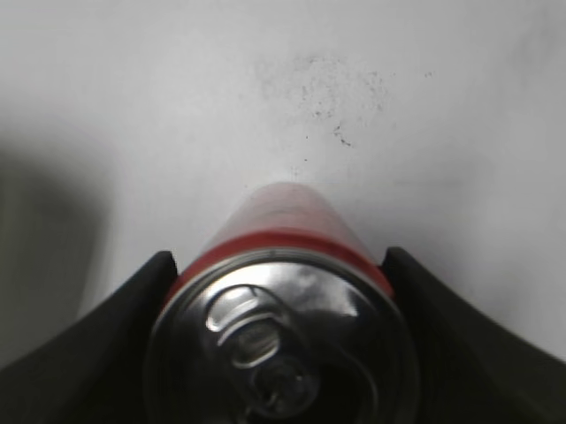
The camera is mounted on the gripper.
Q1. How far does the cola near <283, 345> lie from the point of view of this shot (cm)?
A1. Around 8.0 cm.

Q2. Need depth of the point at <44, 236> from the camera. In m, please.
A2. Around 0.223 m.

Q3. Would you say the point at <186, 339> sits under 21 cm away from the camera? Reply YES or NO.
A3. YES.

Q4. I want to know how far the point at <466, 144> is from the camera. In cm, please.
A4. Around 21.6 cm.

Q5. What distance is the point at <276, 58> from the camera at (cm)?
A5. Around 21.1 cm.

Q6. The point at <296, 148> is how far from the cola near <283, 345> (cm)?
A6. Around 14.6 cm.

